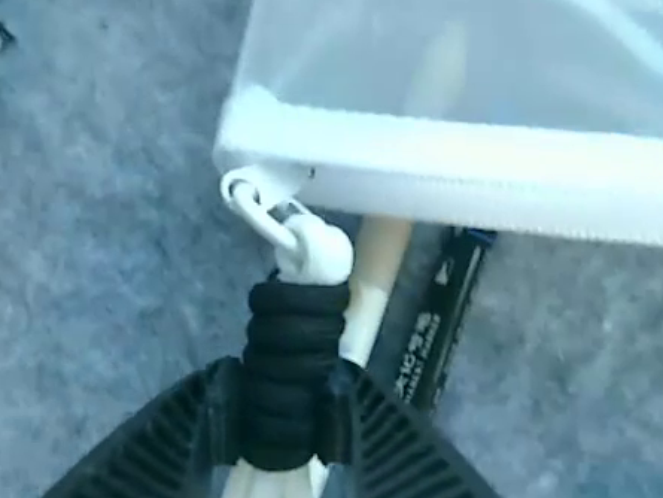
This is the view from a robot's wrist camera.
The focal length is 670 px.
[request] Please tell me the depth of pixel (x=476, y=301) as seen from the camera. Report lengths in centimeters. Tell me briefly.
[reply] The distance between the lens and pixel (x=476, y=301) is 15.2 centimeters.
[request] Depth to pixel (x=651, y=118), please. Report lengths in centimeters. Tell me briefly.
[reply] The distance between the lens and pixel (x=651, y=118) is 15.4 centimeters.
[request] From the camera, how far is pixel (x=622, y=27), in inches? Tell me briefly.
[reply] The camera is separated from pixel (x=622, y=27) by 6.3 inches.
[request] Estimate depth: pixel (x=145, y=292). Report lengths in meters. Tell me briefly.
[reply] Seen from the camera, pixel (x=145, y=292) lies at a depth of 0.163 meters.
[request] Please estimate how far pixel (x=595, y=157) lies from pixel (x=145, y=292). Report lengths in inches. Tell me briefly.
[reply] The direct distance between pixel (x=595, y=157) and pixel (x=145, y=292) works out to 4.2 inches.
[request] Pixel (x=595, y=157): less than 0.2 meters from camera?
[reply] Yes
